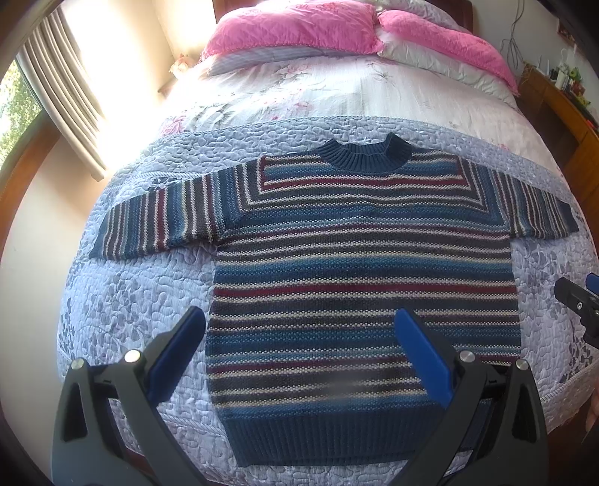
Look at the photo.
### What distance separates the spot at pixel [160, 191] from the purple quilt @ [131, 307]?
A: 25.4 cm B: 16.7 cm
A

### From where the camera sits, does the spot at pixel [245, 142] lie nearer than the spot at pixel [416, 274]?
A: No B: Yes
A

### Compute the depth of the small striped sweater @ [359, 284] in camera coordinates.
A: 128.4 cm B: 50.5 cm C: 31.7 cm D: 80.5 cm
C

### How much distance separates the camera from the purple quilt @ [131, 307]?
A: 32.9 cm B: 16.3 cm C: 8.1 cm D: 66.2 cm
A

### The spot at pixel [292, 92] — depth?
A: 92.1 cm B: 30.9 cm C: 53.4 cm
C

